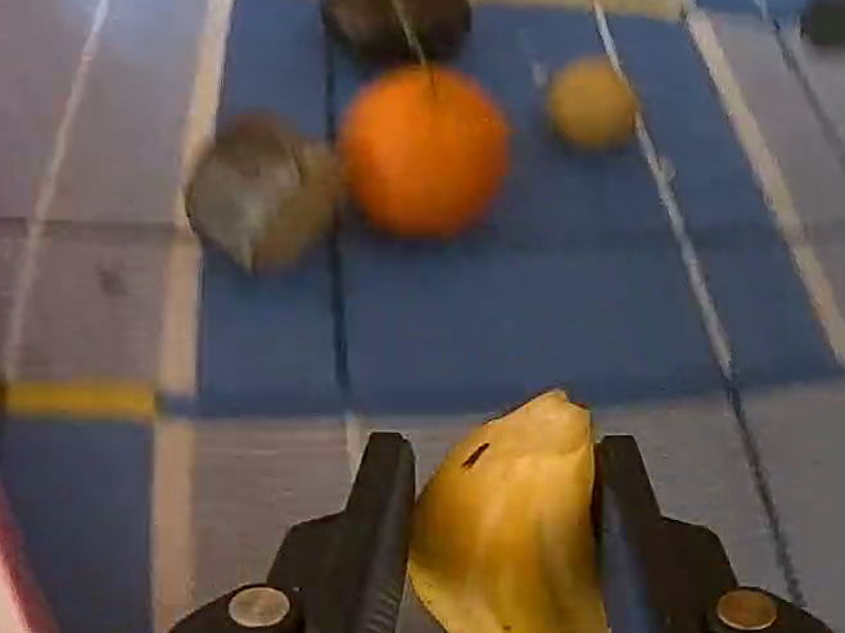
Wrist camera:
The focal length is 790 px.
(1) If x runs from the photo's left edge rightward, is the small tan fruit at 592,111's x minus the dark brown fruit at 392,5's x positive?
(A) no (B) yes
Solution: B
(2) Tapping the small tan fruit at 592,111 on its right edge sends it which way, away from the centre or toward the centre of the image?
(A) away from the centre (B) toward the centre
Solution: B
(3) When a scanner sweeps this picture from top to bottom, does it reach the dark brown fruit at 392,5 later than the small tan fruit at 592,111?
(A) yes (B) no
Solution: B
